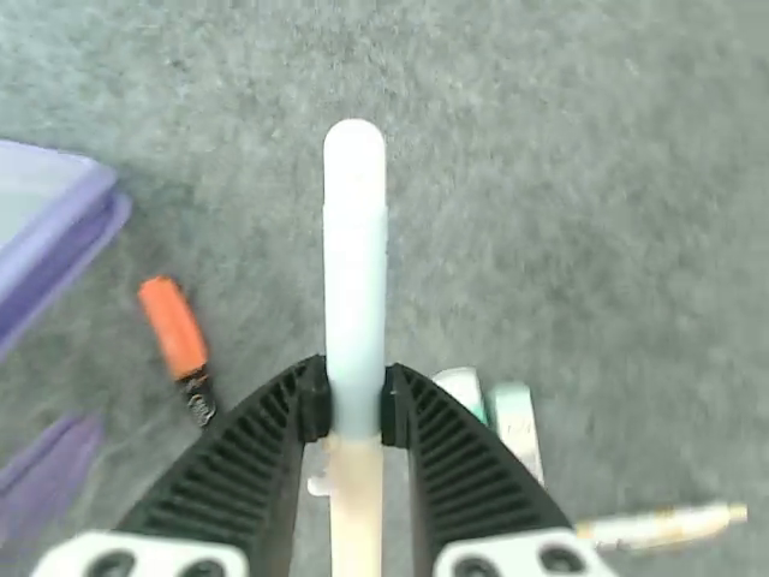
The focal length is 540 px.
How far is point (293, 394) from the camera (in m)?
0.12
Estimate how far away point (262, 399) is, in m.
0.11
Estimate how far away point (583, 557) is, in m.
0.07
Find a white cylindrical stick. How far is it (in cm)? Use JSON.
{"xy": [353, 149], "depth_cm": 10.6}
